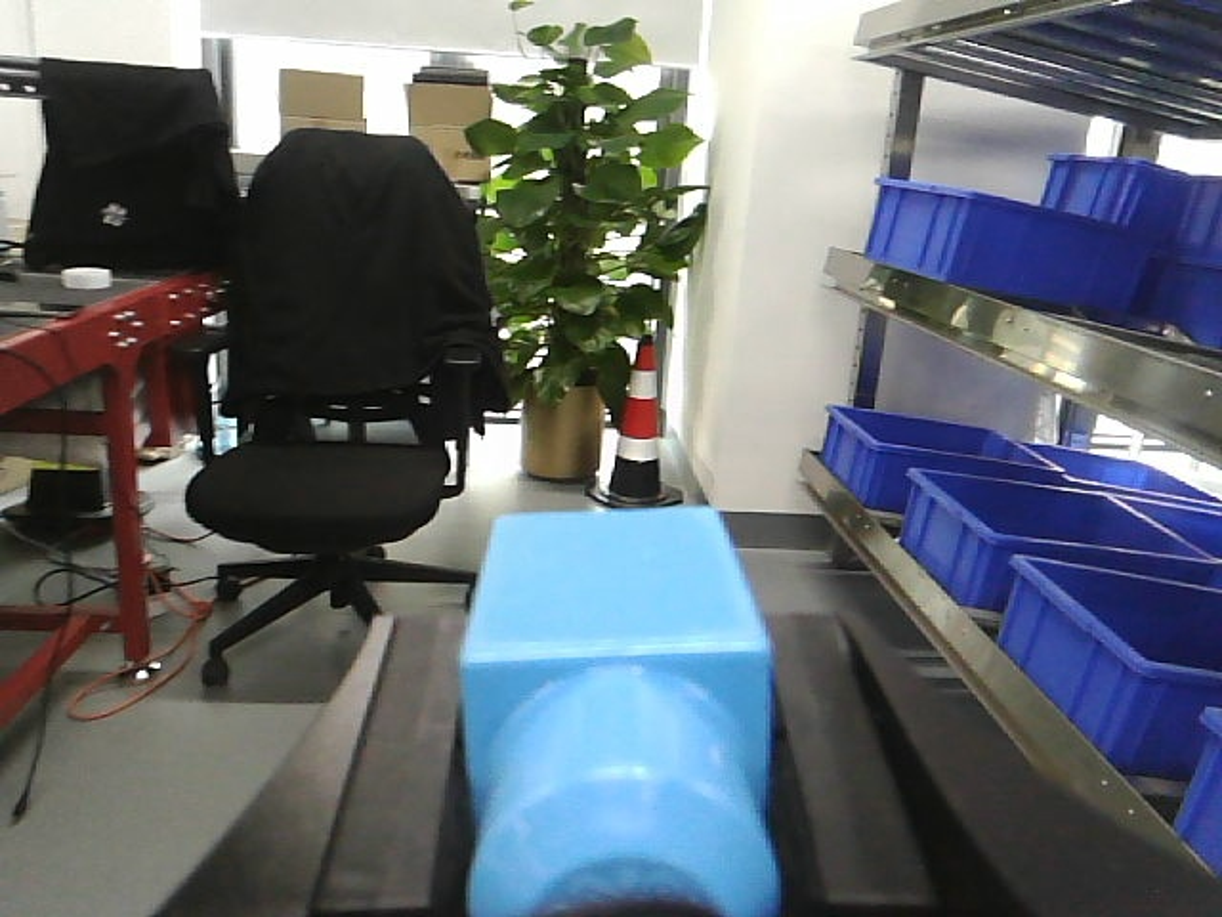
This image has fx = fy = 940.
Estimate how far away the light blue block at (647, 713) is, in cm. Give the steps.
Real size: about 2.8 cm
Edge pixels: (464, 720), (769, 710)
Apparent size = sqrt((769 - 464)^2 + (720 - 710)^2) = 305 px
Distance from the camera = focal length * real size / apparent size = 940 * 2.8 / 305 = 8.6 cm
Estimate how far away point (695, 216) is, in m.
2.99
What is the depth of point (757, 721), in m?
0.09
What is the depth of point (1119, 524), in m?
1.99
